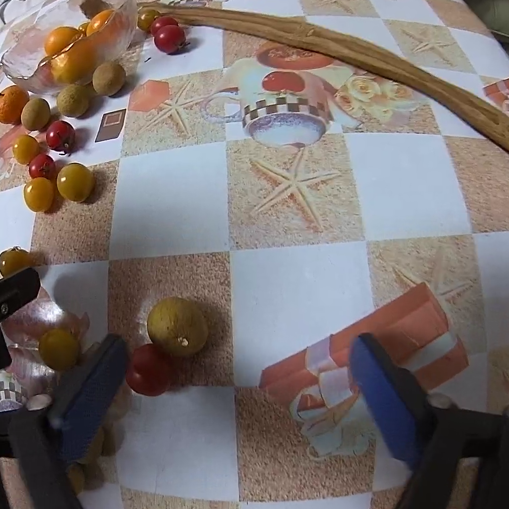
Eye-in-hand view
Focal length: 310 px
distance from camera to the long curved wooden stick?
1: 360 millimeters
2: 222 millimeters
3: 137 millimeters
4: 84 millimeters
3
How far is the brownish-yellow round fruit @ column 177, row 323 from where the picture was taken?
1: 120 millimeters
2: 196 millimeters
1
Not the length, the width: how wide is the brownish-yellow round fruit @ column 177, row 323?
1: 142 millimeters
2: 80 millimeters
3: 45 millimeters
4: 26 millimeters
4
